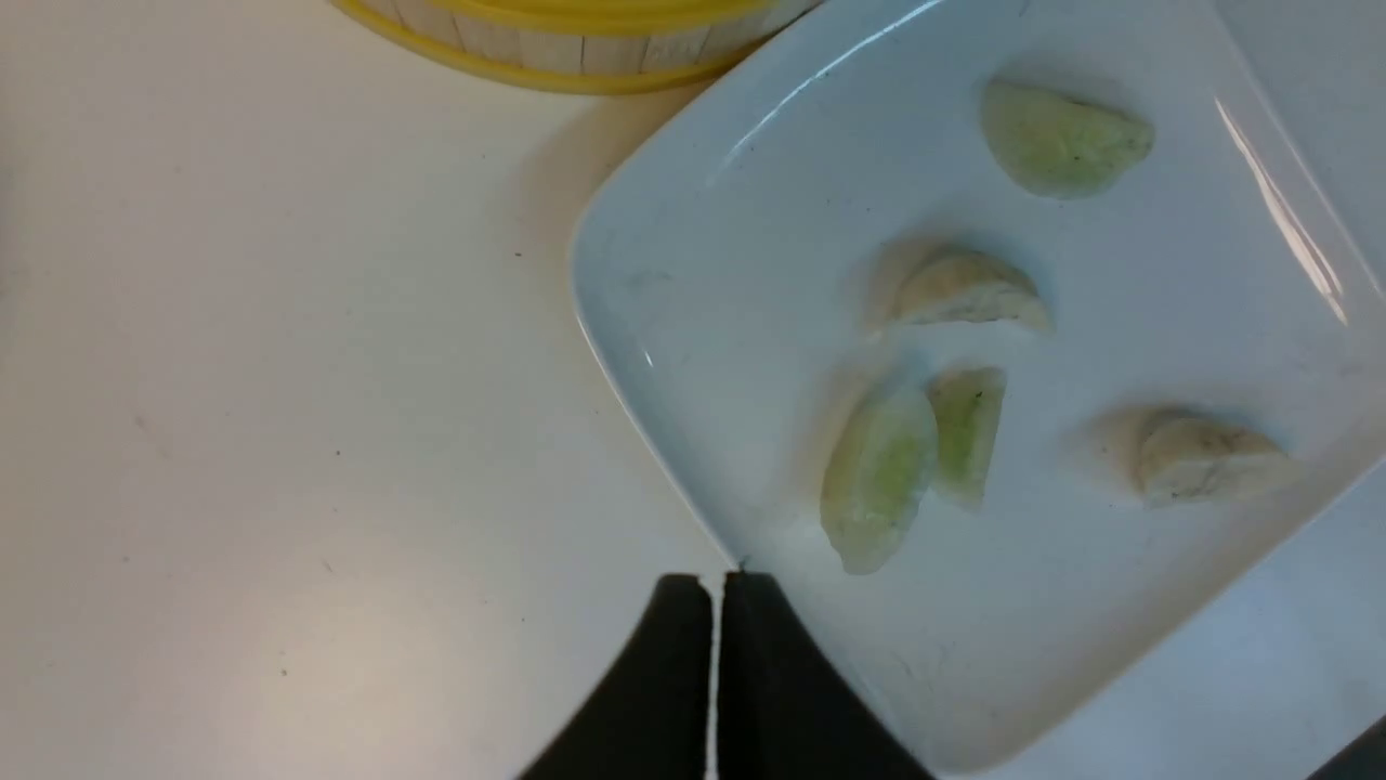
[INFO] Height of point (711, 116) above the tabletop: 1.5 cm
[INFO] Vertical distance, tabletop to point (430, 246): 0.0 cm
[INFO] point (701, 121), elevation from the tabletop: 1.6 cm
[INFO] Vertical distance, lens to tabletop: 32.0 cm
